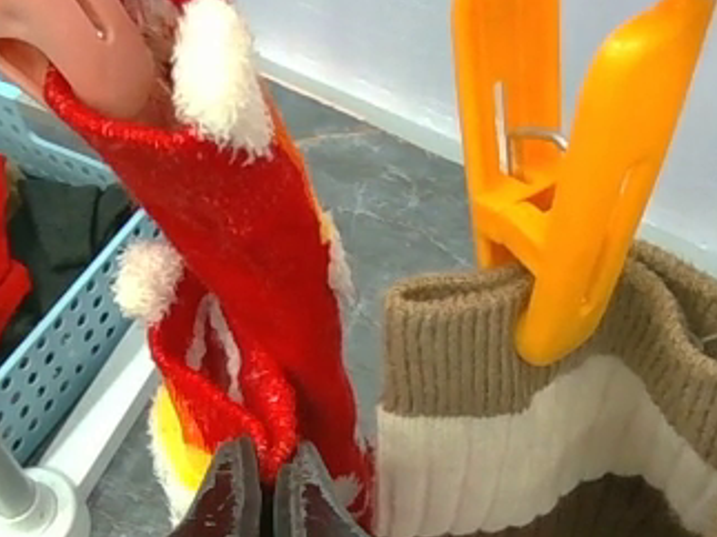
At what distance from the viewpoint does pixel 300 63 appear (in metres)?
0.746

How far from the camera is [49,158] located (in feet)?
2.104

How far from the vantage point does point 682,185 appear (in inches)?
23.85

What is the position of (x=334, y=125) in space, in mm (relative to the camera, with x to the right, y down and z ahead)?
(-20, -103, 709)

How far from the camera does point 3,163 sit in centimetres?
61.9

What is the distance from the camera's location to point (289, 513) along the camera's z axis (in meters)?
0.107

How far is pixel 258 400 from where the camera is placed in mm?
137

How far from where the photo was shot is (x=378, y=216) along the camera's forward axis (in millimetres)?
649

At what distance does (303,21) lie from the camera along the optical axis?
2.381 ft

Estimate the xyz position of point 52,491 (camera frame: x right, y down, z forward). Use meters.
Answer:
(-0.166, 0.120, 0.498)

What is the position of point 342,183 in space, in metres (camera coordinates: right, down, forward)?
(-0.013, -0.058, 0.672)

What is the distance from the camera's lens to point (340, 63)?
727mm
